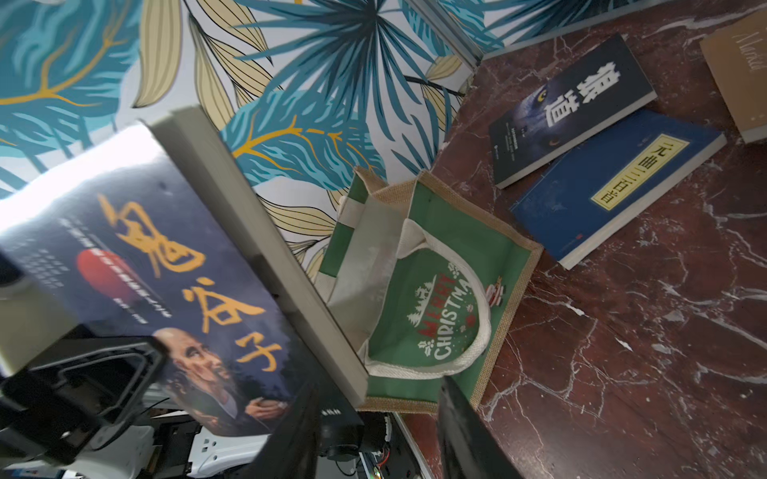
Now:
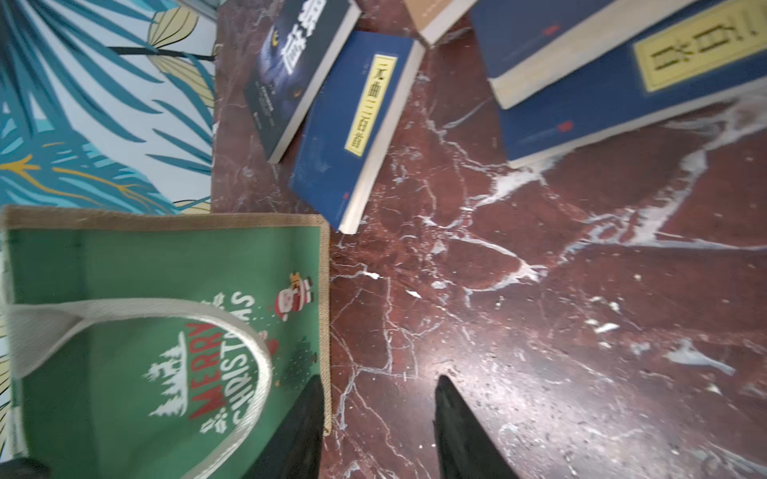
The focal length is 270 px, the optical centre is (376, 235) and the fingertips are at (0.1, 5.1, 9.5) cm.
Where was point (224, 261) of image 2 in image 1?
[473, 244]
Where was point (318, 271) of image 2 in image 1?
[514, 285]
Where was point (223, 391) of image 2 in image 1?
[437, 329]
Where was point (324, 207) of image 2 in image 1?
[546, 238]
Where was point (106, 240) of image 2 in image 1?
[438, 203]
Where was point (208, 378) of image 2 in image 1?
[433, 314]
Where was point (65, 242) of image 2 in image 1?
[427, 197]
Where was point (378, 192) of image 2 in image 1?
[612, 245]
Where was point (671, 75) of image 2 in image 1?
out of view
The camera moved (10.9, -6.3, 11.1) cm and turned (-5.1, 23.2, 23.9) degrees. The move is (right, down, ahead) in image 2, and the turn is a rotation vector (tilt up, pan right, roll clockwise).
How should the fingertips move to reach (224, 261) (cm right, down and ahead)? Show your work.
In image 1: (473, 244)
Lens distortion: small
Without the rotation = (473, 244) rotated by (5.1, -23.2, -23.9) degrees = (354, 204)
Parallax in x = 354 − 224 = 130 px
Pixels from centre = 354 − 376 = -22 px
Depth = (focal length × move right − pixels from centre × move ahead) ÷ parallax = (270 × 10.9 − (-22) × 11.1) ÷ 130 = (2943 − (-244.2)) ÷ 130 = 3187.2 ÷ 130 = 24.5 cm
Right of the camera ≈ -13.8 cm
Down from the camera ≈ 2.2 cm
From the fingertips = (right, down, depth) − fingertips = (-13.8, 2.2, 24.5) − (0.1, 5.1, 9.5) = (-13.9, -2.9, 15.0) cm
If I closed now, would that point be between the fingertips? no
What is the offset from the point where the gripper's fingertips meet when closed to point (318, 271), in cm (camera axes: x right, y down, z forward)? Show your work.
In image 1: (514, 285)
Lens distortion: small
Without the rotation = (514, 285) rotated by (5.1, -23.2, -23.9) degrees = (399, 225)
Parallax in x = 399 − 318 = 81 px
Pixels from centre = 399 − 376 = 23 px
Depth = (focal length × move right − pixels from centre × move ahead) ÷ parallax = (270 × 10.9 − 23 × 11.1) ÷ 81 = (2943 − 255.3) ÷ 81 = 2687.7 ÷ 81 = 33.2 cm
Right of the camera ≈ -7.1 cm
Down from the camera ≈ 4.1 cm
From the fingertips = (right, down, depth) − fingertips = (-7.1, 4.1, 33.2) − (0.1, 5.1, 9.5) = (-7.2, -1.0, 23.7) cm
If I closed now, would that point be between the fingertips? no
